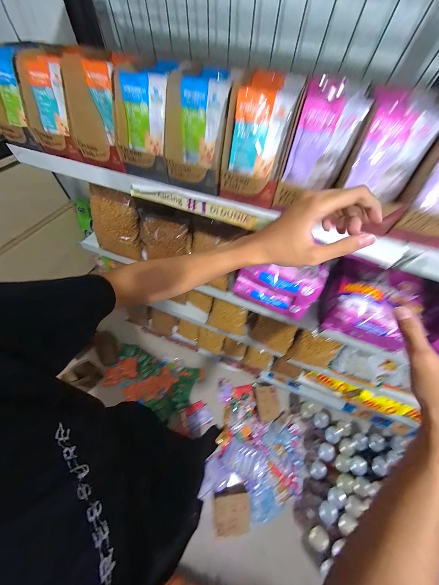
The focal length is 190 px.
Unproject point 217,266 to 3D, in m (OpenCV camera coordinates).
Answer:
(-0.004, -0.037, 0.272)

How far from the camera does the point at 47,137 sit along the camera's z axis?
15.40 inches

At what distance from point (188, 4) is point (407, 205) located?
2.271 feet

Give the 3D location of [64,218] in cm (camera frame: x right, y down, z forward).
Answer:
(-84.4, -40.2, 105.2)

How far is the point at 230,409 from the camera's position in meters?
1.153

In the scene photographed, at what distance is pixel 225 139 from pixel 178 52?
517 millimetres

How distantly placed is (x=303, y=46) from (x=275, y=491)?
1700 mm

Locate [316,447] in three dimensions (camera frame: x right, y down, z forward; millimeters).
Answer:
(504, 812, 1010)

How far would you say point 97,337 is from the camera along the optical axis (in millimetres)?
1244

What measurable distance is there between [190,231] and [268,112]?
0.318 meters

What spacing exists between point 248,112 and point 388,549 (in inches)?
21.77

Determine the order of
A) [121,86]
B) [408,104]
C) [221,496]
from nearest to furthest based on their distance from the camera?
[408,104]
[121,86]
[221,496]

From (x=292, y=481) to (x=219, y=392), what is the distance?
0.562 m

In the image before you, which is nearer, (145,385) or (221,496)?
(221,496)

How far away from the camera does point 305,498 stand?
952mm

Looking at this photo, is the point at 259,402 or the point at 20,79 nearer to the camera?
the point at 20,79

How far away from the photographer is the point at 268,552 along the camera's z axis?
2.717 ft

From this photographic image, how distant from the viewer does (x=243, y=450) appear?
1.046 metres

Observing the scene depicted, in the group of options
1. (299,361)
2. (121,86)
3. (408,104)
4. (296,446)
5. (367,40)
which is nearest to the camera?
(408,104)

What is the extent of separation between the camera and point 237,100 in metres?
0.299

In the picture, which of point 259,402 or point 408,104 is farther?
point 259,402

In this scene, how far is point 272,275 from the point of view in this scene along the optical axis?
0.460 metres

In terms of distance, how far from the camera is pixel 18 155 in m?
0.450
